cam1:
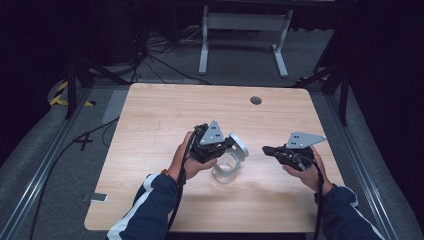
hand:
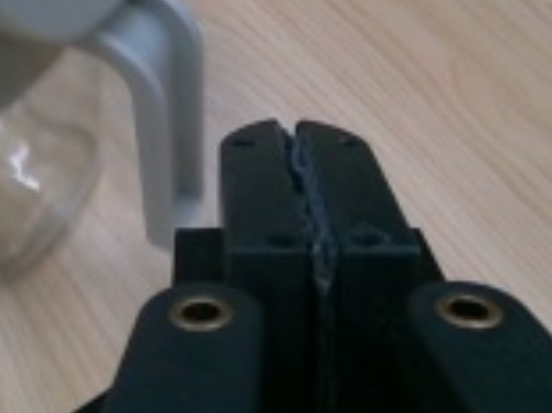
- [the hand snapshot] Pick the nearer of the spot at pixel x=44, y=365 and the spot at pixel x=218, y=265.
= spot at pixel x=218, y=265
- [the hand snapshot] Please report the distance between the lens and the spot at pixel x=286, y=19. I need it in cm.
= 30.0
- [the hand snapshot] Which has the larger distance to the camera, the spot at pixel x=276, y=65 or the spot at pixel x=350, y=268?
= spot at pixel x=276, y=65
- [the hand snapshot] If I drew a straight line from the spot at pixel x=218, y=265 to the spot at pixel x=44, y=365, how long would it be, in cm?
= 13.5
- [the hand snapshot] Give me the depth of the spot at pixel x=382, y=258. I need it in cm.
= 8.0
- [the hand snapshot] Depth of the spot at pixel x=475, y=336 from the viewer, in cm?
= 7.0
